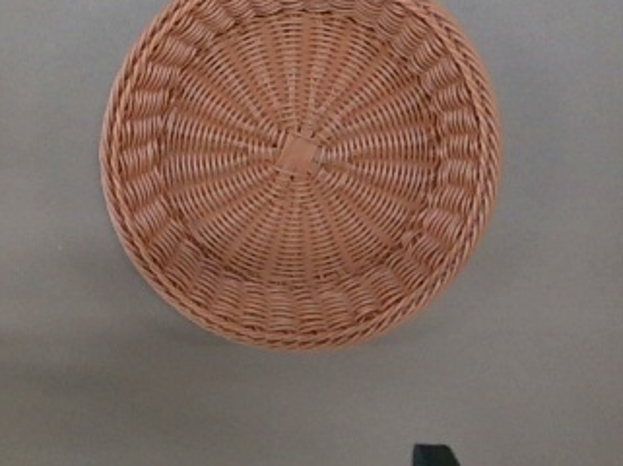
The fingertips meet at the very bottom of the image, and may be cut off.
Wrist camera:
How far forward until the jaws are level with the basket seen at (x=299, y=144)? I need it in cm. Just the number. 44.5
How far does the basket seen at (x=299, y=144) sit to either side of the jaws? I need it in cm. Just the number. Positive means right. 5.3
